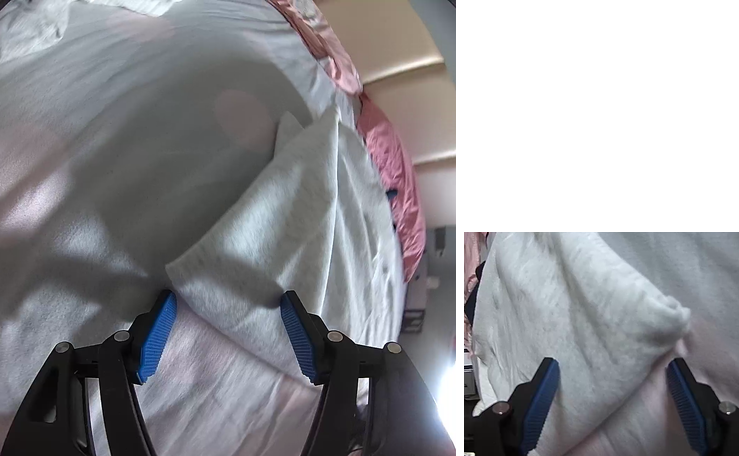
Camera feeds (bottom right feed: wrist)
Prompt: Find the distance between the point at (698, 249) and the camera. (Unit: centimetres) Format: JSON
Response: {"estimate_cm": 9.6}

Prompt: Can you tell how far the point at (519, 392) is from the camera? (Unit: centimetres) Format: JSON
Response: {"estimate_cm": 9.3}

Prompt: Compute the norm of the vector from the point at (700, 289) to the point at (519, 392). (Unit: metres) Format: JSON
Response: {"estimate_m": 0.093}

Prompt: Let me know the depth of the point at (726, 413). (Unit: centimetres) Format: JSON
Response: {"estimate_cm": 7.2}

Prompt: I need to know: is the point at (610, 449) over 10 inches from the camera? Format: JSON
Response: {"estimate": false}

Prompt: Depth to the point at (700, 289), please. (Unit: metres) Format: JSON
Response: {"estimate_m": 0.099}

